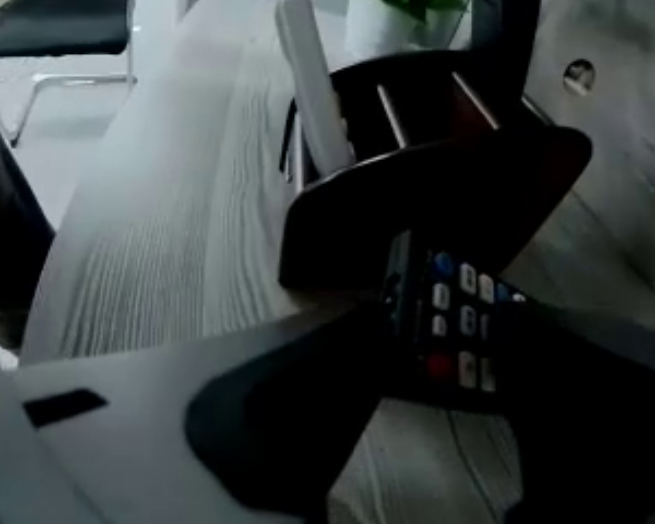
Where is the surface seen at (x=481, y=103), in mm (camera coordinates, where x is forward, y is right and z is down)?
(151, 81, -83)

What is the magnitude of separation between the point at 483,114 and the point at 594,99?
255 millimetres

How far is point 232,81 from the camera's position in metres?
0.305

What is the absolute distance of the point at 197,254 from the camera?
19.9 centimetres

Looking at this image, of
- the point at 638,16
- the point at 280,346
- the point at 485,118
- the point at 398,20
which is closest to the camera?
the point at 280,346

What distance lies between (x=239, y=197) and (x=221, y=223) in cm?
2.4

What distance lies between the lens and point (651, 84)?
0.187m

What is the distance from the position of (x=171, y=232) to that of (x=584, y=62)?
1.435ft

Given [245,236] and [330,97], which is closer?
[330,97]

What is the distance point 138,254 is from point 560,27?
19.27 inches

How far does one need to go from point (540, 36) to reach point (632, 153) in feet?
0.719

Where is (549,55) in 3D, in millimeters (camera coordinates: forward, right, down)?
(302, 279, -254)

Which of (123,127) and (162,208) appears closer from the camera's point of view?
(162,208)

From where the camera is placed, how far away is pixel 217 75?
0.306 meters

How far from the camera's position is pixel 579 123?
0.929 feet

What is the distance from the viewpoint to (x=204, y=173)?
9.16 inches

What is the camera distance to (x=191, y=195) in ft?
0.722

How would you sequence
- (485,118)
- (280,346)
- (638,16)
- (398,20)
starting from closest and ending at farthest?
(280,346) → (485,118) → (638,16) → (398,20)

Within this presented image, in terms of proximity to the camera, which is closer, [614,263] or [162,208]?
[162,208]

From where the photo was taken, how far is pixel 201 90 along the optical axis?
288 millimetres

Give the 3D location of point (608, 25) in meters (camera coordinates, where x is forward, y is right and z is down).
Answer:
(0.210, 0.300, -0.244)

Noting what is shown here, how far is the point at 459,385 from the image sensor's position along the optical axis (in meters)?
0.096

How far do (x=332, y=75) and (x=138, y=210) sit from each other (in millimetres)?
146
